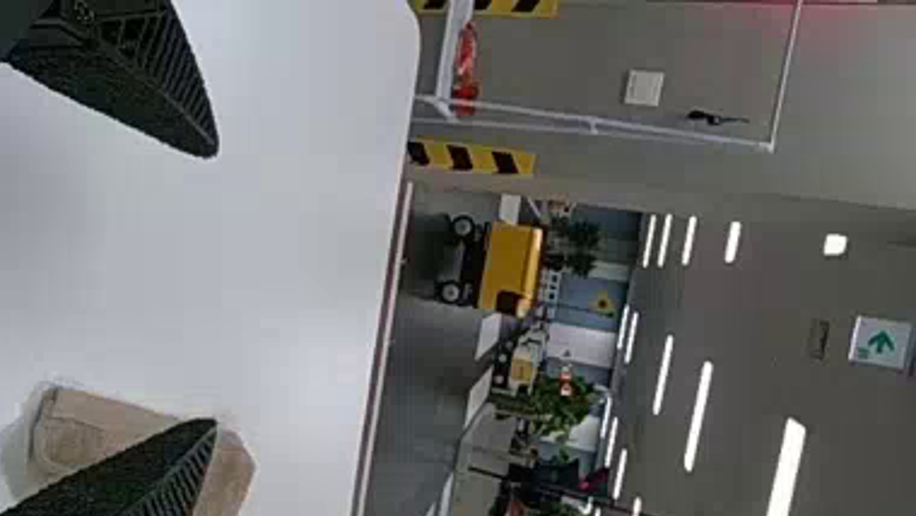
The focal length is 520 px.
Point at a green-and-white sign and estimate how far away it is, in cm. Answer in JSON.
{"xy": [878, 343], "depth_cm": 255.2}
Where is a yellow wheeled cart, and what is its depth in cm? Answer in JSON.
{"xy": [509, 268], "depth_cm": 413.6}
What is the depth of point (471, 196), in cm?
497.1
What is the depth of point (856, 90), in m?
1.78
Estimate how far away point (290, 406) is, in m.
0.51
